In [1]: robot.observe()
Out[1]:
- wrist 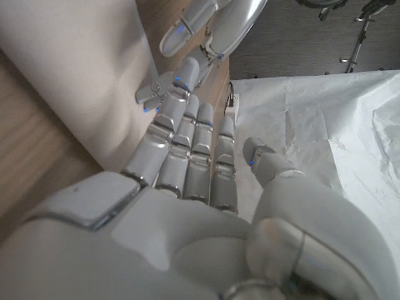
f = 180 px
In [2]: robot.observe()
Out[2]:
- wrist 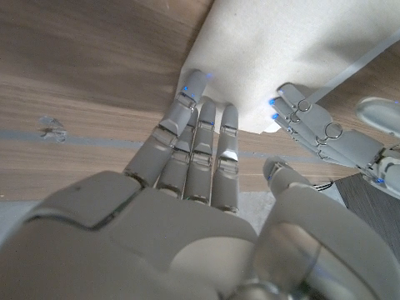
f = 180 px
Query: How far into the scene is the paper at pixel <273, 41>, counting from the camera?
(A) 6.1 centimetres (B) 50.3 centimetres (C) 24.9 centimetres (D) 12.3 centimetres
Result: D
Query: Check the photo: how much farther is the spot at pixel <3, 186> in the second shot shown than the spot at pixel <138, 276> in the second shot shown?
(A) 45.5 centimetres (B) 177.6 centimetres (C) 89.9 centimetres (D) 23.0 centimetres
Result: D
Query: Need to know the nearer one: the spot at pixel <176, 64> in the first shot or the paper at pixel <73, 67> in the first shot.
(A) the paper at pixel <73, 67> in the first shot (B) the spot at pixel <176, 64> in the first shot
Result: A
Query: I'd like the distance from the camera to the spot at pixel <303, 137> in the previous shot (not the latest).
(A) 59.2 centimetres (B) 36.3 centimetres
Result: A
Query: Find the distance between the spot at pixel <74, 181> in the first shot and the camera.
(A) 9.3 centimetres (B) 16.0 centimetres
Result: B
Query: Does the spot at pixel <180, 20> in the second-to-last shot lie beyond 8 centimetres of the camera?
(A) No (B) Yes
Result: B
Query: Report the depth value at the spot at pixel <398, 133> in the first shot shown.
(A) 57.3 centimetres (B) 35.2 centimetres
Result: A
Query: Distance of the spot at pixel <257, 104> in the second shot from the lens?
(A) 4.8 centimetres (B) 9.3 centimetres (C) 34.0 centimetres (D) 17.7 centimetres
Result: D
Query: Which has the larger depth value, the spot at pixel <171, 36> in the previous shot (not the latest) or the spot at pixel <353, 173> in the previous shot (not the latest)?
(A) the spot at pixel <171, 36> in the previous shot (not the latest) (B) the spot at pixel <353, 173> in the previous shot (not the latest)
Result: B
